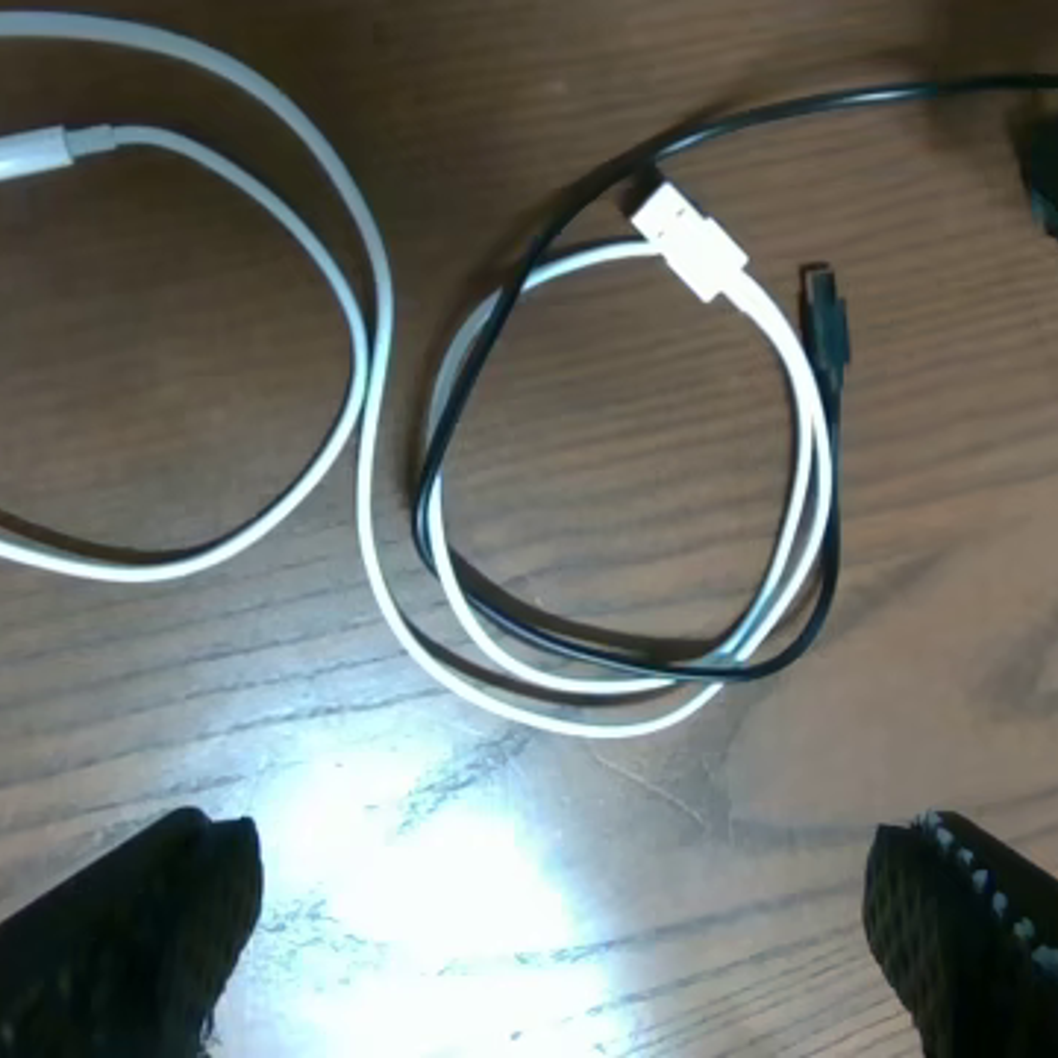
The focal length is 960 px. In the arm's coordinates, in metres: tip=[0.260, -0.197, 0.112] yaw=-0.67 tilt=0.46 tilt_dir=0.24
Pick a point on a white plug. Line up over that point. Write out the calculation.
White plug: at (36, 151)
Going straight down, the gripper lands at: (404, 632)
Gap right in the picture ≈ -0.069 m
Gap up in the picture ≈ 0.096 m
Picture right, in the arm's axes = (cos(yaw), sin(yaw)) = (cos(-0.67), sin(-0.67)) = (0.784, -0.621)
Picture up, in the arm's axes = (-sin(yaw), cos(yaw)) = (0.621, 0.784)
Move = gap right · picture right + gap up · picture up = -0.069 · (0.784, -0.621) + 0.096 · (0.621, 0.784) = (0.006, 0.118) m
Goal = tip + move = (0.260, -0.197) + (0.006, 0.118) = (0.266, -0.079) m
Distance to move = √(0.006² + 0.118²) = 0.118 m
Lined up to begin with (within 0.02 m)? 0.118 ≥ 0.02, so no
